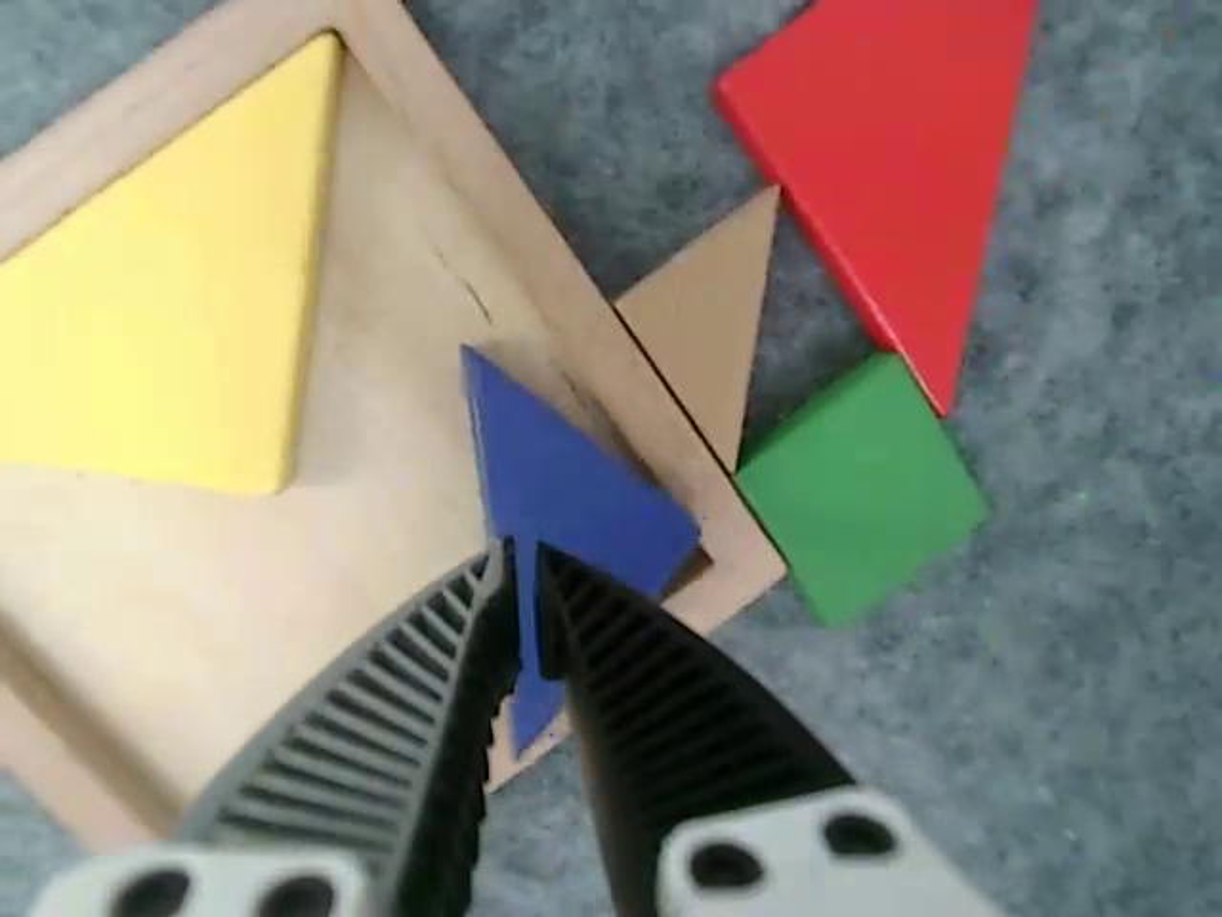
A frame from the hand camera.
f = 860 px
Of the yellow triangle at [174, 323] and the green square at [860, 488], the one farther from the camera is the green square.
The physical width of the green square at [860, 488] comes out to 3.6 centimeters.
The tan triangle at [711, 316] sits 15.0 centimeters from the camera.
